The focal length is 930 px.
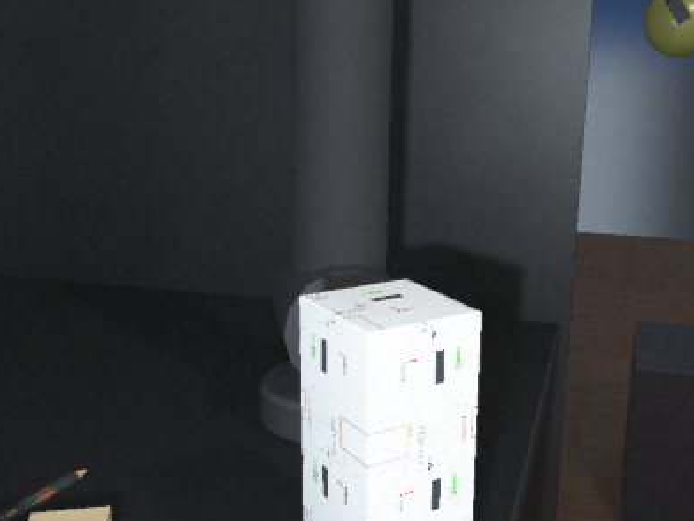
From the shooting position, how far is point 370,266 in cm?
73.5

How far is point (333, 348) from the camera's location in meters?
0.505

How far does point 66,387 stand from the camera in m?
0.869

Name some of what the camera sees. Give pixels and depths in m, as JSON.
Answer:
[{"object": "ball", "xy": [684, 32], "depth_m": 0.732}, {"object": "pencil", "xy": [23, 505], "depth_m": 0.650}]

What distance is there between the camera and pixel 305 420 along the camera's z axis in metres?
0.548

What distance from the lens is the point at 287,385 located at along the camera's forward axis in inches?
30.47

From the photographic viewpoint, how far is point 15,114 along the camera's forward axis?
46.12 inches

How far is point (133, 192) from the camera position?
1153 mm
